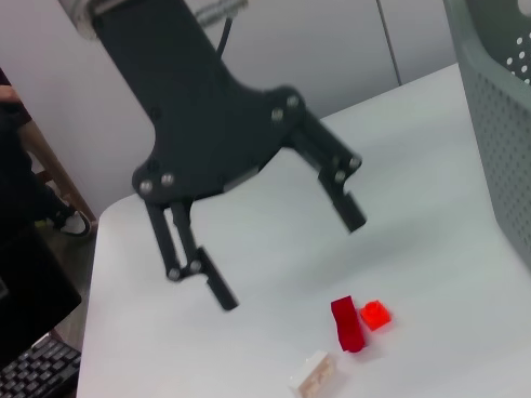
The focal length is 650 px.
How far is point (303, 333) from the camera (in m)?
0.458
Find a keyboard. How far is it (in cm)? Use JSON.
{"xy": [31, 387], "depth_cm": 82.0}
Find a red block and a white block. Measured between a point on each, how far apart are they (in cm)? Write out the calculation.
Red block: at (348, 322), depth ≈ 43.2 cm
White block: at (315, 379), depth ≈ 40.6 cm
Offset across the image ≈ 3.7 cm
Depth offset = 43.2 − 40.6 = 2.6 cm
Straight-line distance = √(offset across the image² + depth offset²) = √(3.7² + 2.6²) = 4.5 cm
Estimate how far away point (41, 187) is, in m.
2.491
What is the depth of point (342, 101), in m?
0.779
